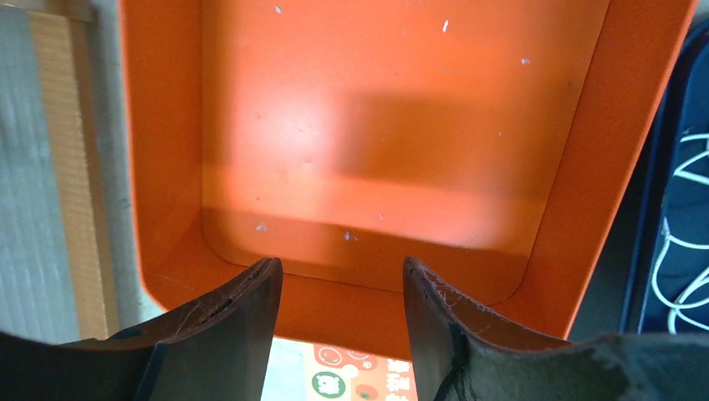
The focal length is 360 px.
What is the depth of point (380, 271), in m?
0.20
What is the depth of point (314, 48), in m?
0.17
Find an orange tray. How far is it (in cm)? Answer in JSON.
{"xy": [365, 133], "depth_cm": 18.1}
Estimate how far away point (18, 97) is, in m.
0.20
